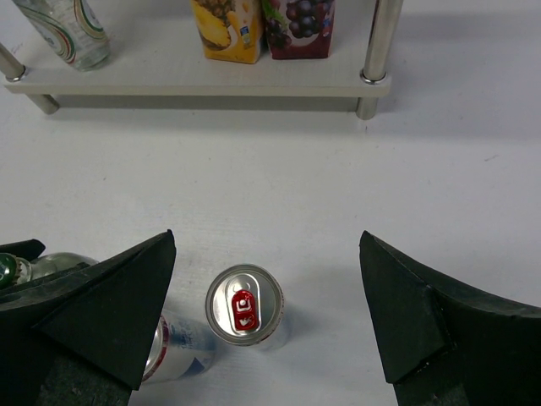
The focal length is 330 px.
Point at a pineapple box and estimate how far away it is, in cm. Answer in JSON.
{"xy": [230, 24], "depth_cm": 35.5}
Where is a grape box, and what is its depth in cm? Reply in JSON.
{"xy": [299, 24], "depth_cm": 35.3}
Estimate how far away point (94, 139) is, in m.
0.460
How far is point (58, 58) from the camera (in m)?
0.441
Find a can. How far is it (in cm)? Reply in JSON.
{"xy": [245, 296], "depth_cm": 21.8}
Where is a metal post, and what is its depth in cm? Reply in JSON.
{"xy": [368, 74], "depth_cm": 37.0}
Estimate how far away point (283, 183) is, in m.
0.403
